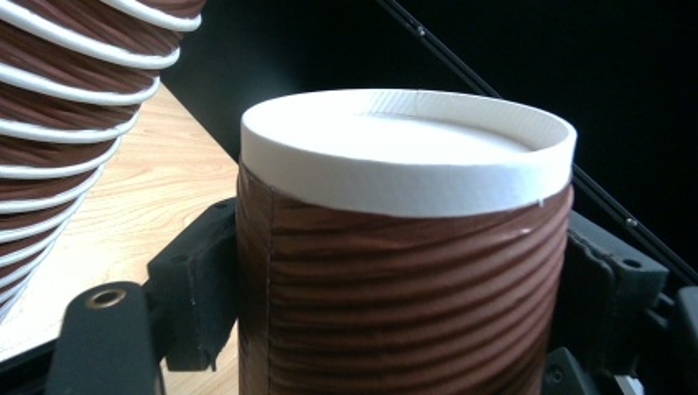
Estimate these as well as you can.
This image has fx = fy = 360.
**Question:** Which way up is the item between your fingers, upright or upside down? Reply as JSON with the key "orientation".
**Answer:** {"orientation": "upside down"}

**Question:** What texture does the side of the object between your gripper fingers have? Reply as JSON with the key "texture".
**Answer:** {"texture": "ridged"}

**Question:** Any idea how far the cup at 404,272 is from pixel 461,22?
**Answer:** 120.0 cm.

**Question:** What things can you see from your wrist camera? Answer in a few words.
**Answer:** paper cup, stack of cups, gripper fingers, wood-grain surface, black panel

